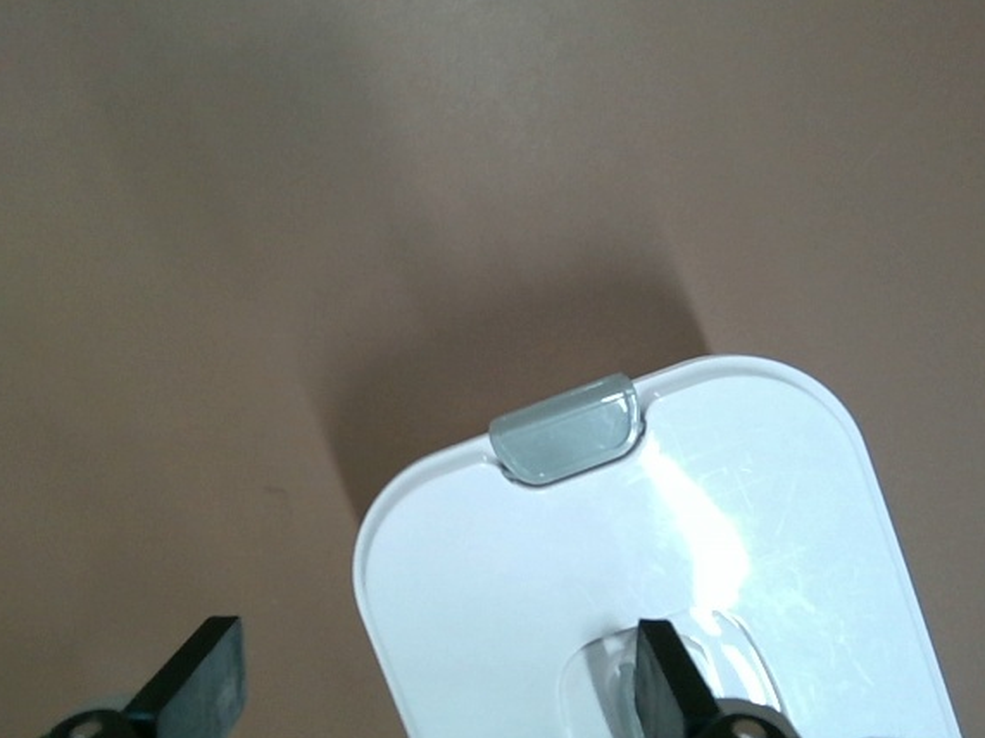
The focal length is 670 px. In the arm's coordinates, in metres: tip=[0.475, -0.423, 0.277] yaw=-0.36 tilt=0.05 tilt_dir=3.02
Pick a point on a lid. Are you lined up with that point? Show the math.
Lid: pixel (735, 525)
Going straight down, the gripper lands at: (471, 515)
Error right in the image ≈ 0.113 m
Error up in the image ≈ -0.005 m
Image right, in the arm's axes = (cos(yaw), sin(yaw)) = (cos(-0.36), sin(-0.36)) = (0.936, -0.352)
Image up, in the arm's axes = (-sin(yaw), cos(yaw)) = (0.352, 0.936)
Move = error right × image right + error up × image up = 0.113 × (0.936, -0.352) + (-0.005) × (0.352, 0.936) = (0.104, -0.044) m
Goal = tip + move = (0.475, -0.423) + (0.104, -0.044) = (0.579, -0.467) m
Distance to move = √(0.104² + (-0.044)²) = 0.113 m
Lined up (within 0.02 m)? 0.113 ≥ 0.02, so no
